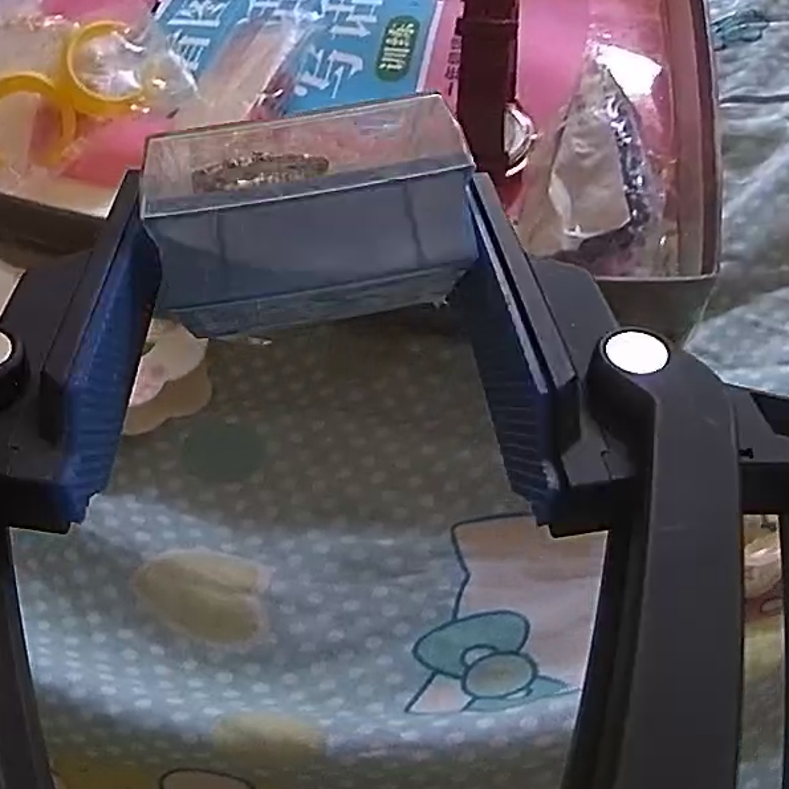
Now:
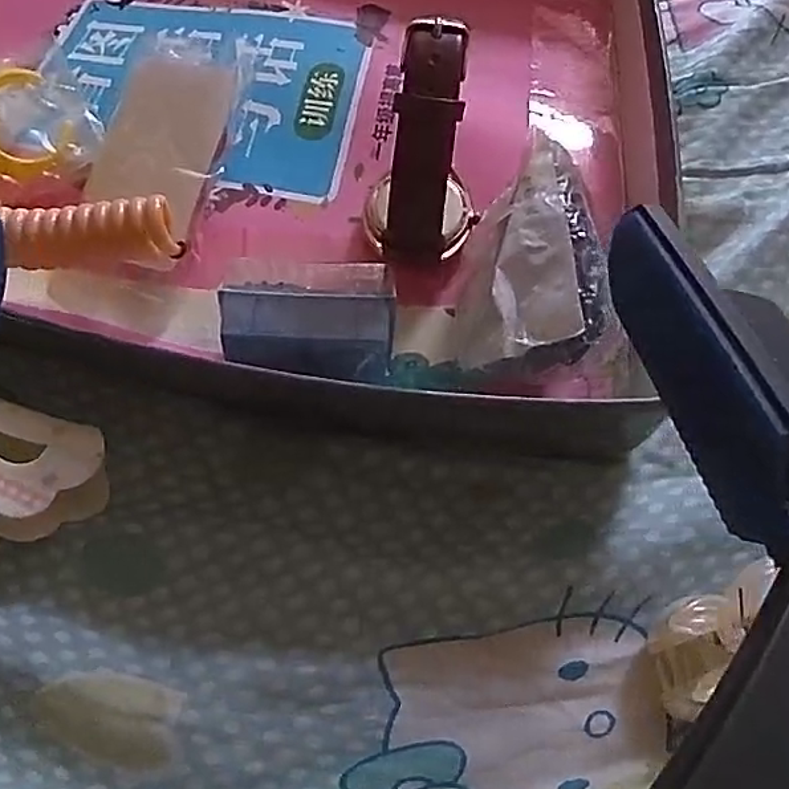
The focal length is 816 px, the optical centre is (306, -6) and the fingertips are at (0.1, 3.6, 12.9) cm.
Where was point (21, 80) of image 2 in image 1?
[108, 30]
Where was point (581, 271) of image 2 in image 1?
[626, 171]
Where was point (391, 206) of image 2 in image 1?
[458, 122]
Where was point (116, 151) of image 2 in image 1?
[210, 95]
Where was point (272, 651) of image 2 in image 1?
[355, 526]
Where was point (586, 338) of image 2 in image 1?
[631, 228]
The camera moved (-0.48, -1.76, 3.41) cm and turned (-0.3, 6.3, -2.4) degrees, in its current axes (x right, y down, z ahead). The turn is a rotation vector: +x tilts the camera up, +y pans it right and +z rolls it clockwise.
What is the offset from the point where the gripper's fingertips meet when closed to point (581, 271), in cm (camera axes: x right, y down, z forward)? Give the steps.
Same point in image 1: (626, 171)
Lens distortion: too large to triangulate
Estimated depth ≈ 18.8 cm
Right of the camera ≈ 6.9 cm
Down from the camera ≈ 6.9 cm
From the fingertips = (right, down, depth) - fingertips = (6.9, 6.9, 18.8) - (0.1, 3.6, 12.9) = (6.8, 3.3, 5.9) cm
Between the fingers? no
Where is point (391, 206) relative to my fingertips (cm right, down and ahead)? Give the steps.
Same point in image 1: (458, 122)
Lens distortion: small
With the camera's turn undone = (458, 122) rotated by (0.3, -6.3, 2.4) degrees = (361, 120)
Parallax in y = 120 - 206 = -86 px
Pixels from centre = 120 - (-6) = 126 px
Depth = (focal length * move down - pixels from centre * move ahead) / parallax = (816 * (-1.76) - 126 * 3.41) / (-86) = (-1436.16 - 429.66) / (-86) = -1865.82 / (-86) = 21.7 cm
Right of the camera ≈ 2.3 cm
Down from the camera ≈ 5.8 cm
From the fingertips = (right, down, depth) - fingertips = (2.3, 5.8, 21.7) - (0.1, 3.6, 12.9) = (2.2, 2.2, 8.8) cm
Between the fingers? no
